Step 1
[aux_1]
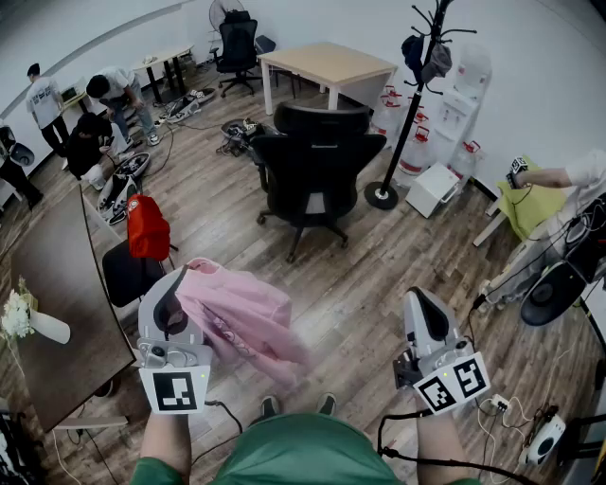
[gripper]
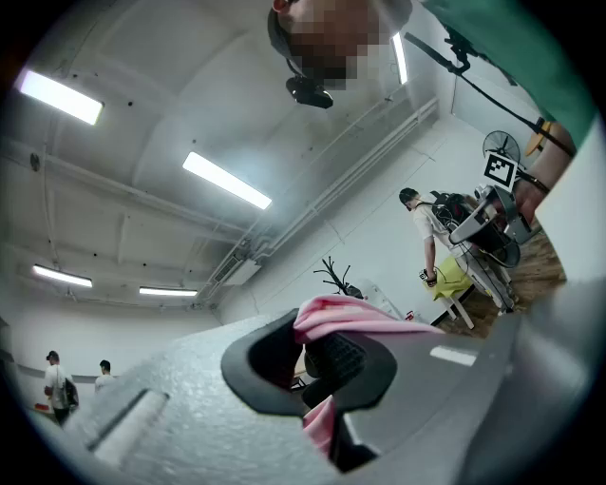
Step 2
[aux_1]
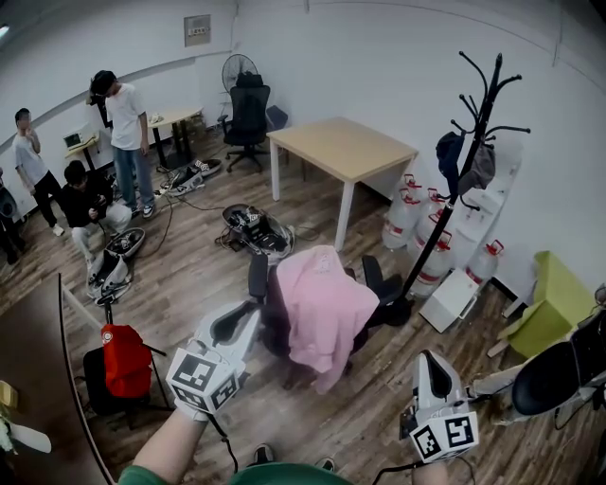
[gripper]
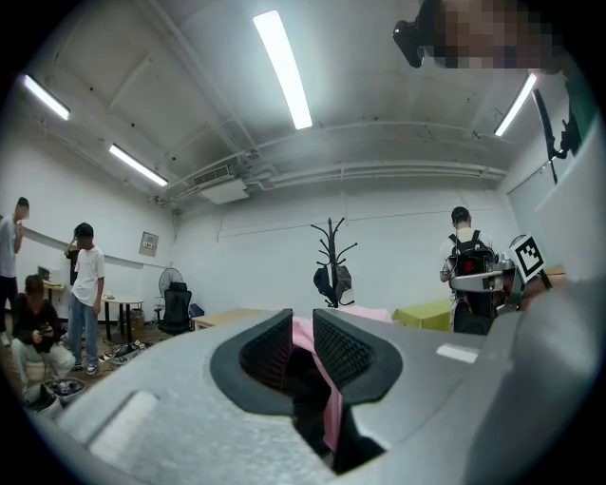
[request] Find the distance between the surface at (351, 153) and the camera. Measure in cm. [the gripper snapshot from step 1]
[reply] 281 cm
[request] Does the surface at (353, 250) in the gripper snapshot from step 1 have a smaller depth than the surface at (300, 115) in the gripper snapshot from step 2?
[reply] no
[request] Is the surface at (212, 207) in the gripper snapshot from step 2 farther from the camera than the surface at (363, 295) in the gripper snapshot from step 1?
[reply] yes
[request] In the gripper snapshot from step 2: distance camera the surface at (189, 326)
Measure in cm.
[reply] 197 cm
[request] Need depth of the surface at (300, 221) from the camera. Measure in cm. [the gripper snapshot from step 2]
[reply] 255 cm
